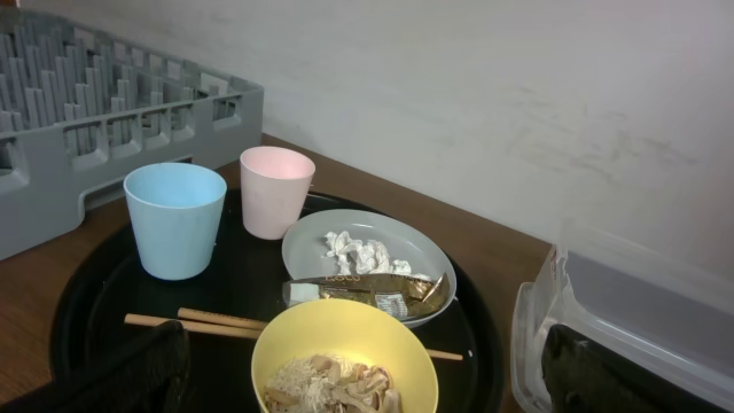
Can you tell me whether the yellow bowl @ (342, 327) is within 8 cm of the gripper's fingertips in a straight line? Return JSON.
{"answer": false}

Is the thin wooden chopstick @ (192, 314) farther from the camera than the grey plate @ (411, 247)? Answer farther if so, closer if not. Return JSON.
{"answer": "closer"}

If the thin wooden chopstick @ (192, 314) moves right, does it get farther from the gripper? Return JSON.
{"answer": false}

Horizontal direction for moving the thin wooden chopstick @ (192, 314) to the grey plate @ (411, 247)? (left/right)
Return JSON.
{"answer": "right"}

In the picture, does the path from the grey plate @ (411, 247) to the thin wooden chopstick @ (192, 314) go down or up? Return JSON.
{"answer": "down"}

